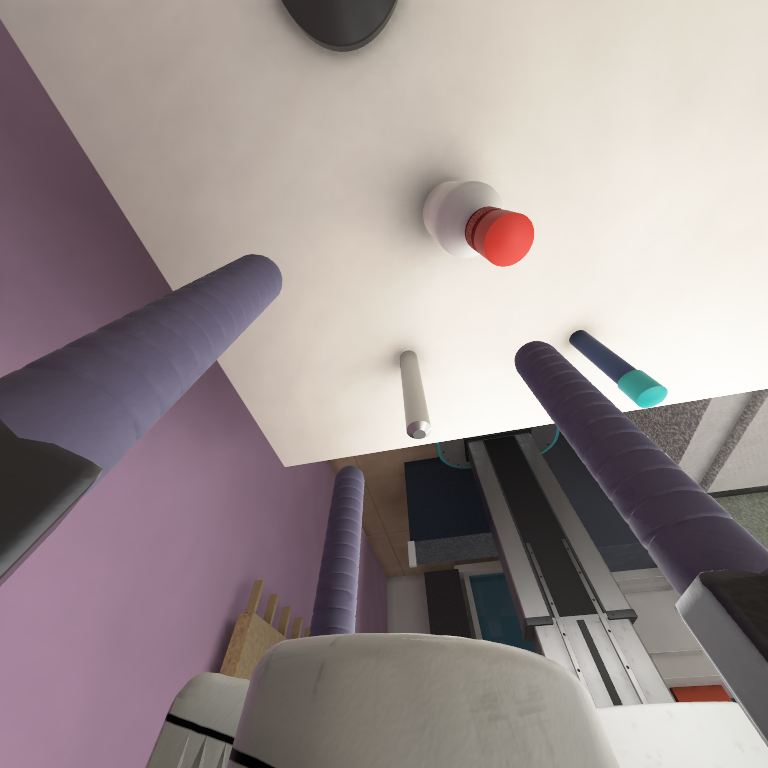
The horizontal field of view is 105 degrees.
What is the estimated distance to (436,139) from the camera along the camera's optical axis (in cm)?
27.0

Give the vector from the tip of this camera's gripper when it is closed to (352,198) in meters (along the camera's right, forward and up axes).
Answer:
(-0.031, 0.155, 0.184)

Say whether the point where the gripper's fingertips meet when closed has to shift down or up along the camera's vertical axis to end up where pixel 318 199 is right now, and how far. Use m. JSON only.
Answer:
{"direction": "up", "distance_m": 0.183}

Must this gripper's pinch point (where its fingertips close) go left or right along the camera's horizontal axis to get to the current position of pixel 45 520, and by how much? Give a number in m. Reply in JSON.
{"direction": "left", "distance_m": 0.034}

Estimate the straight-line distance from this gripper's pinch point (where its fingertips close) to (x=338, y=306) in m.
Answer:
0.24

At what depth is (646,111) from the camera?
26.0cm

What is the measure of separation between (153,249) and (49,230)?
1.360 ft

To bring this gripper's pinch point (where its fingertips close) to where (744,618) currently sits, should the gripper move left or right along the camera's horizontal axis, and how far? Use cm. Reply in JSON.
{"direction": "right", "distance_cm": 5.6}

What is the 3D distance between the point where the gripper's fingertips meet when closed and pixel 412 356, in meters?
0.24

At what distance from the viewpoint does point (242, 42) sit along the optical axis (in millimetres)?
236

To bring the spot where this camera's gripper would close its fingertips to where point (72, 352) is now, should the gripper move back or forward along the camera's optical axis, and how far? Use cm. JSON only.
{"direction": "back", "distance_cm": 9.9}

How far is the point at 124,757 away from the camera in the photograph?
0.49m

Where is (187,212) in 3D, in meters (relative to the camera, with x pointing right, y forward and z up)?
(-0.201, 0.302, 0.175)

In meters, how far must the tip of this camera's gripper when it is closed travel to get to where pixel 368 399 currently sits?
0.30

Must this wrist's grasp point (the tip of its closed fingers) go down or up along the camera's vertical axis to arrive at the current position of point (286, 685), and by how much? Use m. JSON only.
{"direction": "down", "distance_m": 0.034}

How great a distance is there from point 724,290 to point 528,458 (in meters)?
0.83

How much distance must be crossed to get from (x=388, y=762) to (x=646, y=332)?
0.50 metres

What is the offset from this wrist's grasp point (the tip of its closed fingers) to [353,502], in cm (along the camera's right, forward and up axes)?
(-1.5, 0.8, -6.2)

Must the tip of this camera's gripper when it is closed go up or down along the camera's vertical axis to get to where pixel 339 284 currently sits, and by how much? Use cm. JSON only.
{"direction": "up", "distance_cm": 11.4}

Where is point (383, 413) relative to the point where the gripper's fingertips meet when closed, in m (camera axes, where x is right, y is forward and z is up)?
(-0.001, 0.314, -0.048)
